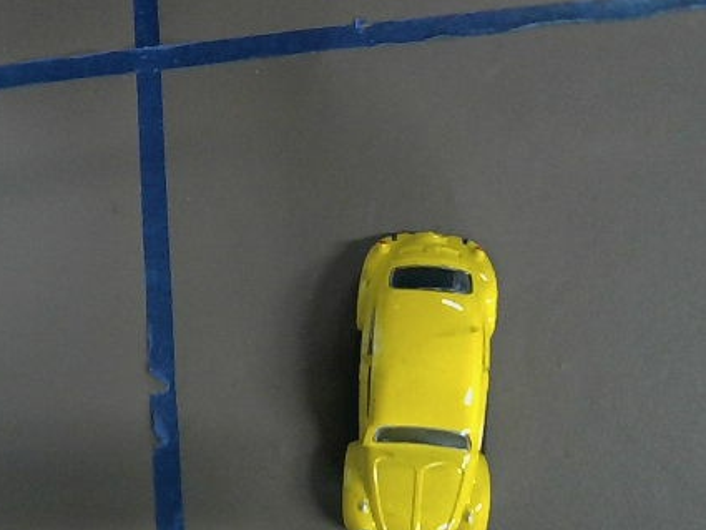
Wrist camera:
**So how far away from us is the spot at pixel column 133, row 165 in this picture, in inches?**
approx. 11.5 inches

**What's the range from the camera to the spot at pixel column 87, row 125, in inches?**
approx. 11.6 inches

**In this image, is the spot at pixel column 42, row 289 over 20 inches away from the camera?**
no

**How far back from the lens is the spot at pixel column 590, row 424, in inches?**
approx. 10.7 inches

**I'd like the distance from the camera to the spot at pixel column 176, row 95. In inches, please.**
approx. 11.7 inches

**Along the viewing direction, how far away is the spot at pixel column 482, row 301, in inches?**
approx. 9.8 inches

